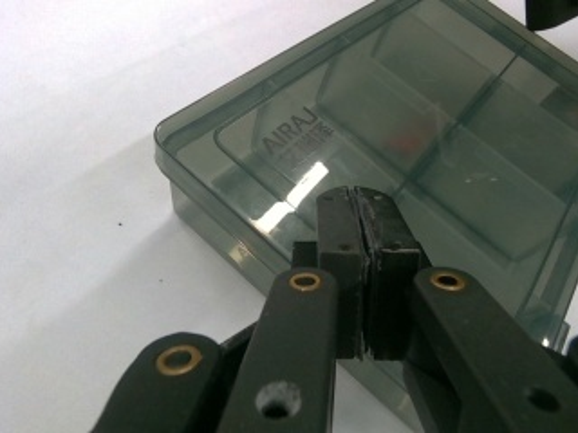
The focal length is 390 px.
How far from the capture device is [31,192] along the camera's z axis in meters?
0.154

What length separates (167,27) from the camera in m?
0.213

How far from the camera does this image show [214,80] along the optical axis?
202mm

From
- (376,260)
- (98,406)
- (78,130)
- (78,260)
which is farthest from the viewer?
(78,130)

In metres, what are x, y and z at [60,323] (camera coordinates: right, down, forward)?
(-0.076, 0.036, 0.134)

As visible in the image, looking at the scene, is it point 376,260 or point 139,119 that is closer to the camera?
point 376,260

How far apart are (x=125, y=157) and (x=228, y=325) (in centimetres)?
8.4

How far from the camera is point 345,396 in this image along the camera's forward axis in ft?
0.455

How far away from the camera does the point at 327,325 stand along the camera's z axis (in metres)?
0.062

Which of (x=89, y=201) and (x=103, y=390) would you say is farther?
(x=89, y=201)

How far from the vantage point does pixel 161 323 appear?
140 millimetres

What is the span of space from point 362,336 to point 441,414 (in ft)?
0.074

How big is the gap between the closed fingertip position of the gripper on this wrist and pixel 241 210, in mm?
33

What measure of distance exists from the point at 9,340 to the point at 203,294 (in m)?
0.061

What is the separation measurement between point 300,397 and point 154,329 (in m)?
0.103

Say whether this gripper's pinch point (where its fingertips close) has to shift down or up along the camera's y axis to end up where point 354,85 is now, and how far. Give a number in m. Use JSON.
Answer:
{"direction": "up", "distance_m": 0.067}

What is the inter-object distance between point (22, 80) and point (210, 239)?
0.114m

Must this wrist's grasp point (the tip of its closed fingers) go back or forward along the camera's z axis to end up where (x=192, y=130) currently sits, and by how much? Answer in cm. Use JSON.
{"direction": "forward", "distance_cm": 2.3}

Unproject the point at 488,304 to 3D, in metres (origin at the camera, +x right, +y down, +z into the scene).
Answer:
(0.034, 0.015, 0.065)

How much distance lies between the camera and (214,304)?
0.480ft

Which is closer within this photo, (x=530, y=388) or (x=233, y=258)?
(x=530, y=388)

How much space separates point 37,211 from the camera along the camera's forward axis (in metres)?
0.151

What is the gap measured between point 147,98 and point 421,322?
16.6cm

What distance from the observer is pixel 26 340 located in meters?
0.130

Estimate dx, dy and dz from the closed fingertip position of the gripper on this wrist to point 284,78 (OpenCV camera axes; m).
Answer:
(-0.018, -0.058, 0.050)

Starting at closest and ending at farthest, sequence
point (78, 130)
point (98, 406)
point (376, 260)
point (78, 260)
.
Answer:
point (376, 260), point (98, 406), point (78, 260), point (78, 130)

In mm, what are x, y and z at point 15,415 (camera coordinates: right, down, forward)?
(-81, 59, 120)
